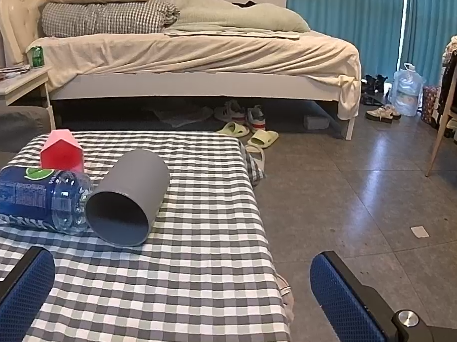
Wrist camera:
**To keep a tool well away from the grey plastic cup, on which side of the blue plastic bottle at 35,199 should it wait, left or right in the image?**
Left

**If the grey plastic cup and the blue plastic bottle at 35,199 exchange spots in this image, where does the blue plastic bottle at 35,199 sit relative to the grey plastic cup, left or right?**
Right

